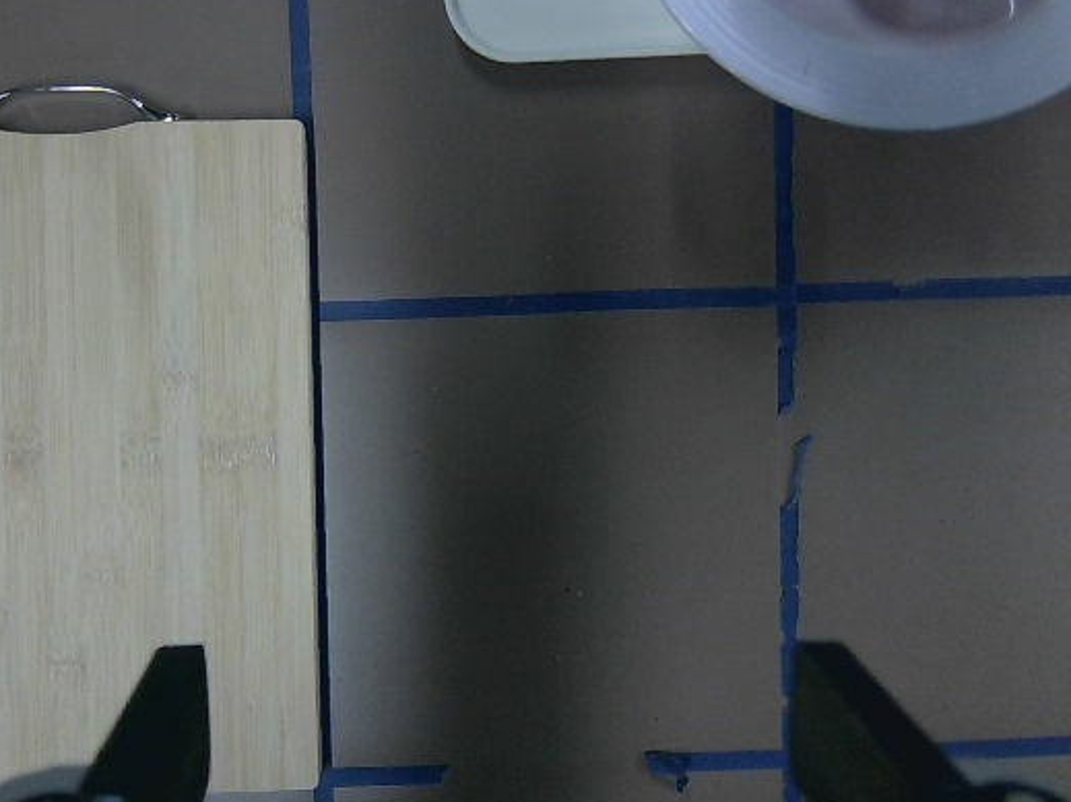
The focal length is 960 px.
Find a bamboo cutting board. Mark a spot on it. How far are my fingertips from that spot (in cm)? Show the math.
Where the fingertips would meet: at (490, 668), depth: about 16.0 cm
Bamboo cutting board: at (62, 448), depth: about 47.4 cm
Ahead = object depth - fingertip depth = 47.4 - 16.0 = 31.4 cm
Right of the fingertips: about -18.7 cm
Down from the fingertips: about 0.3 cm
Straight-line distance = sqrt(ahead^2 + right^2 + down^2) = sqrt(31.4^2 + (-18.7)^2 + 0.3^2) = 36.5 cm
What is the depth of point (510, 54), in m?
0.474
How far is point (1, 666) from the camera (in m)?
0.477
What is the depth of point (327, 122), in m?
0.481
